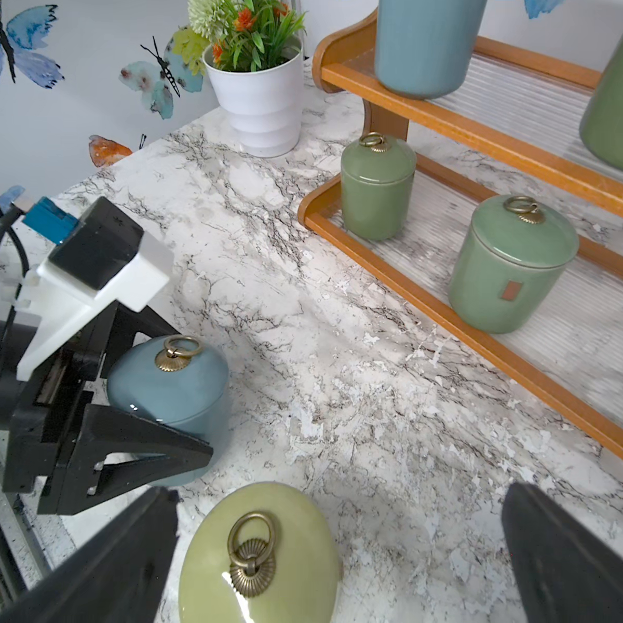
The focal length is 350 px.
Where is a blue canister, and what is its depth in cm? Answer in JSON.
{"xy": [175, 388], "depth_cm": 21.5}
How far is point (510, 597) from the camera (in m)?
0.229
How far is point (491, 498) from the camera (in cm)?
26.1
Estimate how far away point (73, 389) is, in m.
0.198
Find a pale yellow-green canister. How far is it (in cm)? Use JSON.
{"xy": [257, 556], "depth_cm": 16.5}
